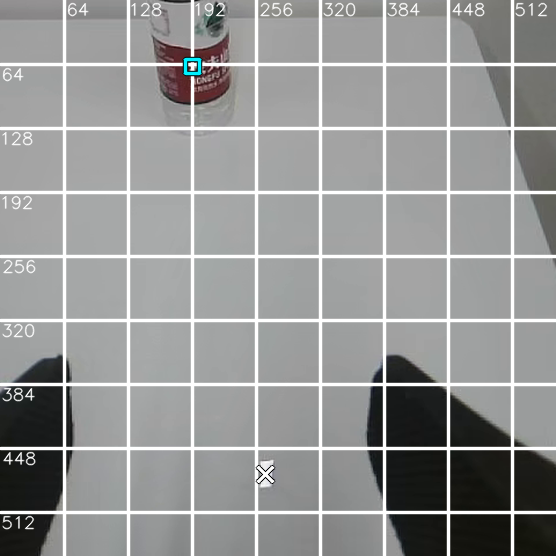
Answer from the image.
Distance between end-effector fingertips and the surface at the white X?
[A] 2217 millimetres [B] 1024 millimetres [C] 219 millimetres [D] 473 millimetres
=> [C]
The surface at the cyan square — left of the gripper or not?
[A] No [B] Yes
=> [B]
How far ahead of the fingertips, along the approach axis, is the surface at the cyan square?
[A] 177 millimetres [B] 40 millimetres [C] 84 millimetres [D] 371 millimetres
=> [D]
